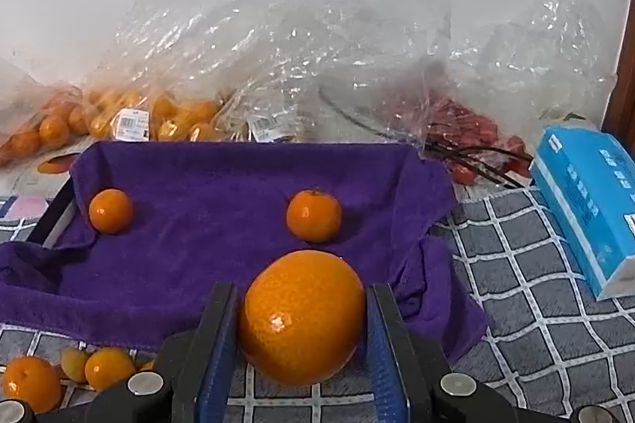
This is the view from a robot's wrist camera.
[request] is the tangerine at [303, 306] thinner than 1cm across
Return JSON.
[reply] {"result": false}
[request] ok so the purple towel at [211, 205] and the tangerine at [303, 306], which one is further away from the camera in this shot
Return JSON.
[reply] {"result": "purple towel"}
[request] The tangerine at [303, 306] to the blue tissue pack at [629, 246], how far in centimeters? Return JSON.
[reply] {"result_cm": 28.9}
